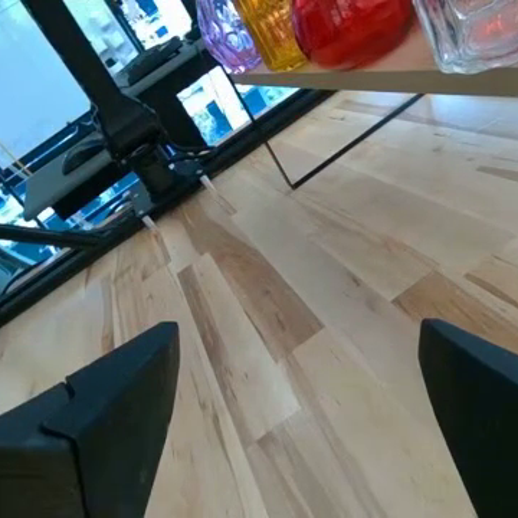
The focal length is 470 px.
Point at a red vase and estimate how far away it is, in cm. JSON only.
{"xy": [350, 30], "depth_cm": 23.4}
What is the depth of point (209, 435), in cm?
31.0
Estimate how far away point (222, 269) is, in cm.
48.2
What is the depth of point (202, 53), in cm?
107.2
